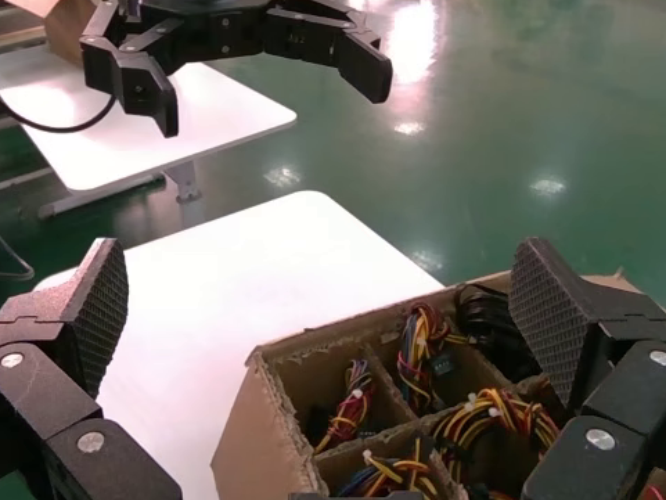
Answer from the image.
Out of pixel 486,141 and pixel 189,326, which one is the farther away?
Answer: Pixel 486,141
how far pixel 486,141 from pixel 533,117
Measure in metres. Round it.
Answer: 0.3 m
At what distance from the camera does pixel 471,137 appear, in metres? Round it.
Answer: 2.6 m
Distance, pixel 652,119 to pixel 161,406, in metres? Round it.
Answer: 2.7 m
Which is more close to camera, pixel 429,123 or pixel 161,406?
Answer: Pixel 161,406
